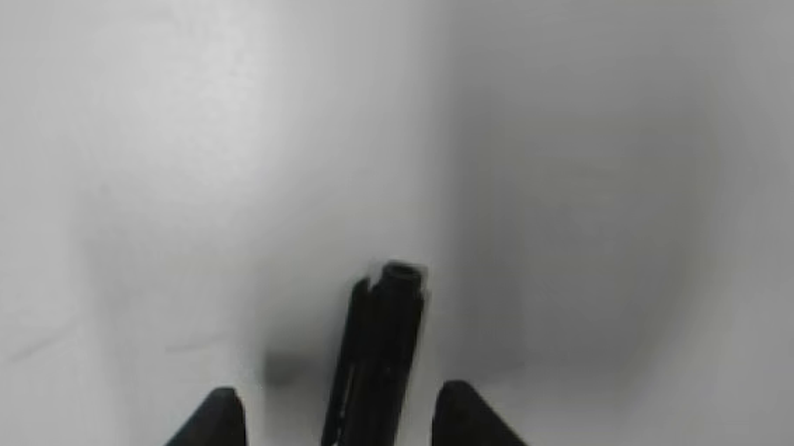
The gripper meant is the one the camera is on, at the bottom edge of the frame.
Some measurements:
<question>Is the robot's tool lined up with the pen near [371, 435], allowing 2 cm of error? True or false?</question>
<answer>true</answer>
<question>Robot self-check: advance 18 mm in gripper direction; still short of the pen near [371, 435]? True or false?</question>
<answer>false</answer>
